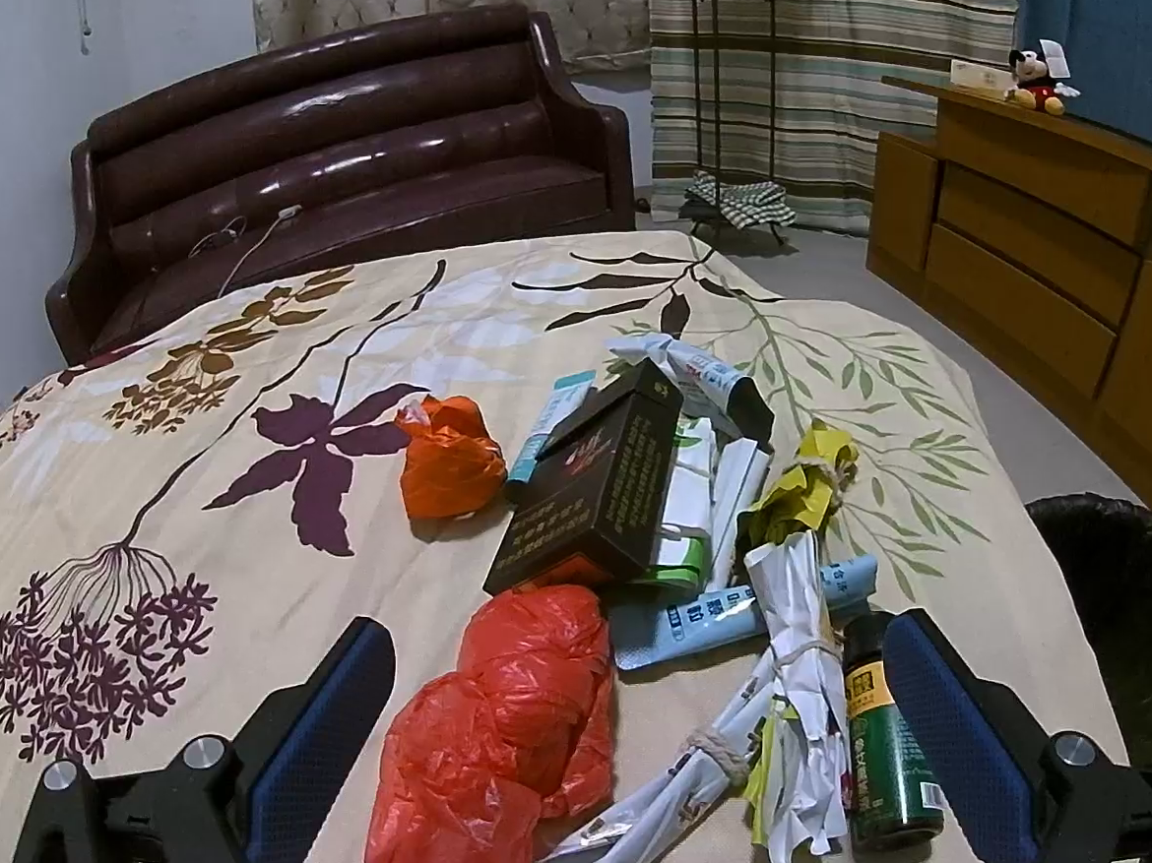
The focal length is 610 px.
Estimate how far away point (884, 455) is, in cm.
24.7
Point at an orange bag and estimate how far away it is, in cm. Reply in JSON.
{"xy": [455, 466], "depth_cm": 21.6}
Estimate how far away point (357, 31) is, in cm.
159.7
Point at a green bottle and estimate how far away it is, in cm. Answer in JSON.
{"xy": [898, 800], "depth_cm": 12.0}
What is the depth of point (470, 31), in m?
1.771
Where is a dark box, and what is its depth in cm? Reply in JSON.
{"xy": [586, 524], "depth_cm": 16.5}
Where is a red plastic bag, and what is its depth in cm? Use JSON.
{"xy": [504, 742], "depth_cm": 12.4}
